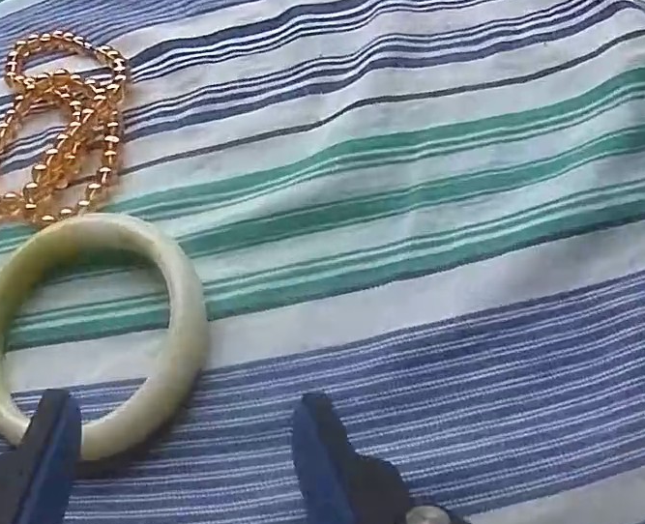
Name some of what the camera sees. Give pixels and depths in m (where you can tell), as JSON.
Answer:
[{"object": "amber bead string", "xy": [53, 140]}, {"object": "pale green jade bangle", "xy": [92, 329]}, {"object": "striped bedspread", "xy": [532, 160], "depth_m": 0.178}]

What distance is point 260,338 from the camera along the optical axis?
165mm

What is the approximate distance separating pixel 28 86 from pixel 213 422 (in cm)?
16.5

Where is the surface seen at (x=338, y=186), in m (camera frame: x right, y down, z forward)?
(0.005, -0.023, 0.181)

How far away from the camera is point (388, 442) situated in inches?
5.82

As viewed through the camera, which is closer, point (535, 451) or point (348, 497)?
point (348, 497)

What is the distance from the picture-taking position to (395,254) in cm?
17.1

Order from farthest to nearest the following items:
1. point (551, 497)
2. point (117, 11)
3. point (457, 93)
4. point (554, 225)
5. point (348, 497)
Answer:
point (117, 11) > point (457, 93) > point (554, 225) > point (551, 497) > point (348, 497)

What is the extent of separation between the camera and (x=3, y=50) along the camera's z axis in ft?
0.797

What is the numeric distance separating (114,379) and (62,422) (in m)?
0.067

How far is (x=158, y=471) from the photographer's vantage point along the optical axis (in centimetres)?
15.0

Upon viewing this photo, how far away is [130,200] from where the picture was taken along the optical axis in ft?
0.629

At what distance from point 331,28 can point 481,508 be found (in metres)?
0.171

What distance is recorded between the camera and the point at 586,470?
13.7 centimetres

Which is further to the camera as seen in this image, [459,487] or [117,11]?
[117,11]

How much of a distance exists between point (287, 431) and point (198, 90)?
0.416 feet

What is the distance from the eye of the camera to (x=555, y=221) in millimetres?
167

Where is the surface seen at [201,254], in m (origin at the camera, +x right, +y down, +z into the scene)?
(-0.037, -0.002, 0.179)
